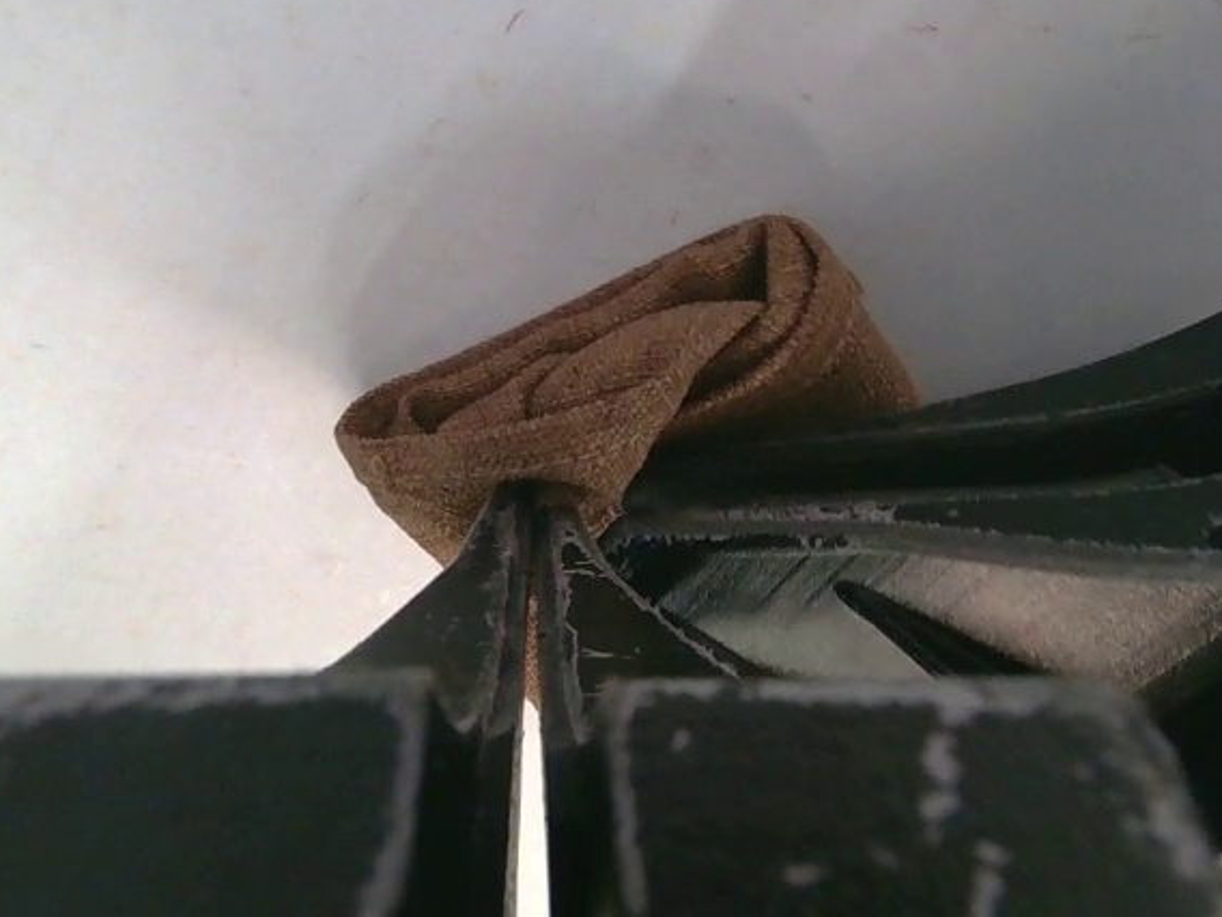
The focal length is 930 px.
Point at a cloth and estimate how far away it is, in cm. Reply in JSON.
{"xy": [723, 345], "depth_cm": 14.2}
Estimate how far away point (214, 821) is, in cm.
3.1
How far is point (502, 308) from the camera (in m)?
0.15
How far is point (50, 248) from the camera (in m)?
0.14
